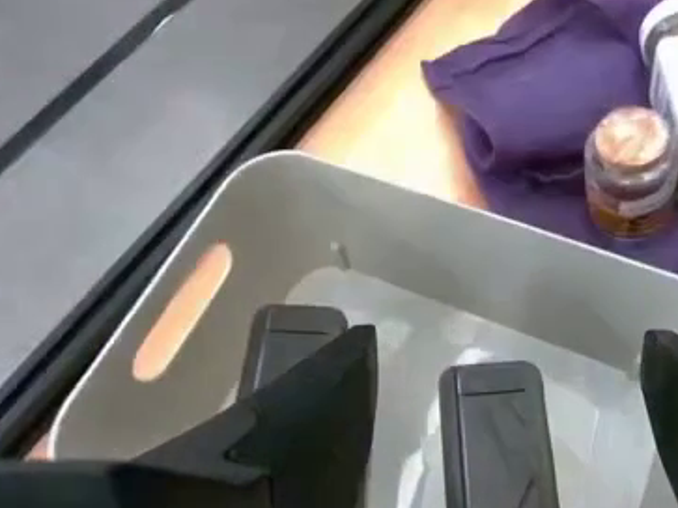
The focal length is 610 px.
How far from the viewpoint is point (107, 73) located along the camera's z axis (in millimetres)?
1710

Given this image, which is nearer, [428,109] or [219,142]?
[428,109]

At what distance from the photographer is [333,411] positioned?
0.264 ft

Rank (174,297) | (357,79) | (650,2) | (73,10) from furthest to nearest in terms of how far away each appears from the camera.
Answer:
(73,10), (357,79), (650,2), (174,297)

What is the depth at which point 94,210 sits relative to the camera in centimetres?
147.3

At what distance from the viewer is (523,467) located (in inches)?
6.37

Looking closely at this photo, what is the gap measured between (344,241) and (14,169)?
1541 millimetres

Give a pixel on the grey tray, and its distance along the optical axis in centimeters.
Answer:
[211,266], 25.5 centimeters

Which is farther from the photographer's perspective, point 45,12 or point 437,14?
point 45,12

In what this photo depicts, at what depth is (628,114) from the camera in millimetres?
237

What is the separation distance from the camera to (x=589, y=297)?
0.707ft

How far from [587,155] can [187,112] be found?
56.53 inches

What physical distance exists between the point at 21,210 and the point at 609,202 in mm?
1525

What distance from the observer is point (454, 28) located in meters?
0.37

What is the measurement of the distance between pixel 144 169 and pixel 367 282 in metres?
1.31

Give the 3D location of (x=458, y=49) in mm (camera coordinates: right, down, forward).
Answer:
(72, -122, 355)

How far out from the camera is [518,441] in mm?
165

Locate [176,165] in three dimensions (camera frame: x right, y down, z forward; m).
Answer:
(-0.369, -0.207, 1.490)
